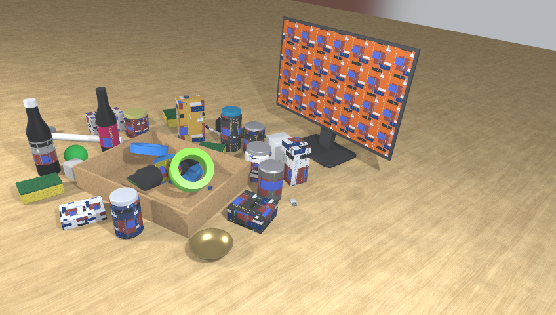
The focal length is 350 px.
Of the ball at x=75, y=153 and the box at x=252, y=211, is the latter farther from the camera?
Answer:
No.
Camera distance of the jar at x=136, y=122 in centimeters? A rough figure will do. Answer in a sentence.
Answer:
The camera is 127cm from the jar at x=136, y=122.
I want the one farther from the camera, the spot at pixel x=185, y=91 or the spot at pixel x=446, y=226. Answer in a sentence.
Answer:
That's the spot at pixel x=185, y=91.
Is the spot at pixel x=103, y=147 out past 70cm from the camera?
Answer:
Yes.
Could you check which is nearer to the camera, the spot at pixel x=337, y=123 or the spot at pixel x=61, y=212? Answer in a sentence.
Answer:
Pretty sure it's the spot at pixel x=61, y=212.
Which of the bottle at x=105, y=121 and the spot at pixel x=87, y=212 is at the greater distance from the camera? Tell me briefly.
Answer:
Probably the bottle at x=105, y=121.
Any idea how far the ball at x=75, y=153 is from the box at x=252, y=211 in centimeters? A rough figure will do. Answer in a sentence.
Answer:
They're about 60cm apart.
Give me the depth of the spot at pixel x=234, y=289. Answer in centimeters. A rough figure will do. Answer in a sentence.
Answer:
It's about 75cm away.
